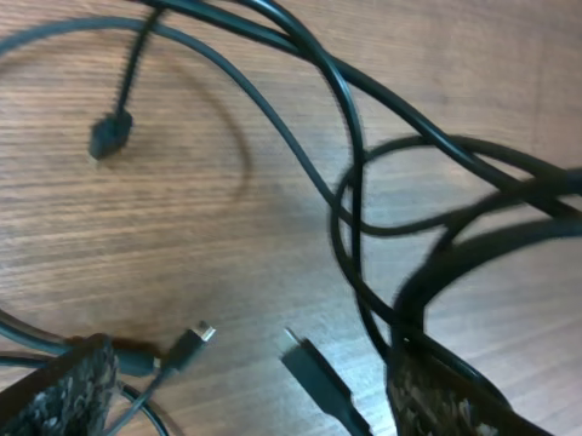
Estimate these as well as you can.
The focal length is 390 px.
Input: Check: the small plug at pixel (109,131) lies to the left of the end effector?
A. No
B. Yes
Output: B.
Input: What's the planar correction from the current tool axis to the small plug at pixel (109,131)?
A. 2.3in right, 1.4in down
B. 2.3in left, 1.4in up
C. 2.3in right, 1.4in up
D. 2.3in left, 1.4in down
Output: B.
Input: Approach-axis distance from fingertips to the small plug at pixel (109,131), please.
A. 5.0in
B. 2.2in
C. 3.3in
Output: C.
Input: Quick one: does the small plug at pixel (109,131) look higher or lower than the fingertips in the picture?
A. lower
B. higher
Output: B.
